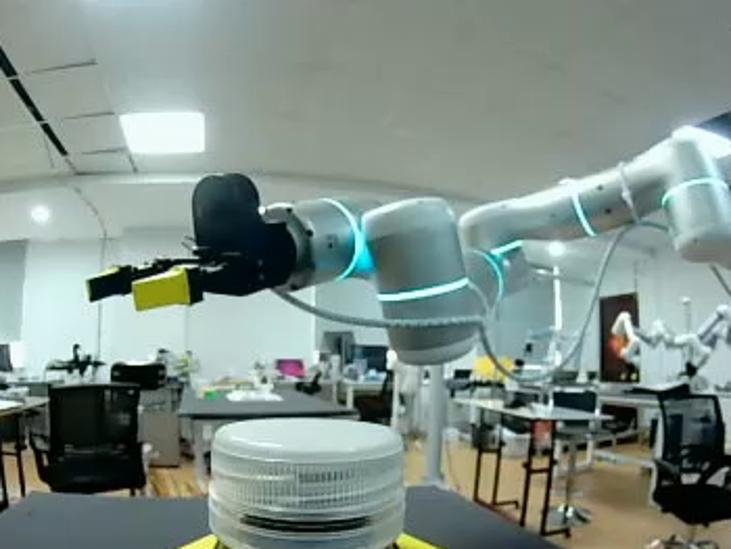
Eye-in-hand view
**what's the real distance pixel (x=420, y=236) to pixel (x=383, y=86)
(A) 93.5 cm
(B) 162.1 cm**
(B)

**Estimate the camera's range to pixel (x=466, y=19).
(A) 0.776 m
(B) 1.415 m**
(B)

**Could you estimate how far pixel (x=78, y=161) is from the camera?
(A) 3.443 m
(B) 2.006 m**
(B)

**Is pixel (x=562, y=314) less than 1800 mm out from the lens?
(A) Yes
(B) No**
(B)

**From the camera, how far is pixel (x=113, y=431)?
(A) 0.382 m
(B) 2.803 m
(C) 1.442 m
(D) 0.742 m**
(C)

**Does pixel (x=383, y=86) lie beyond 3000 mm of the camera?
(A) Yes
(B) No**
(B)

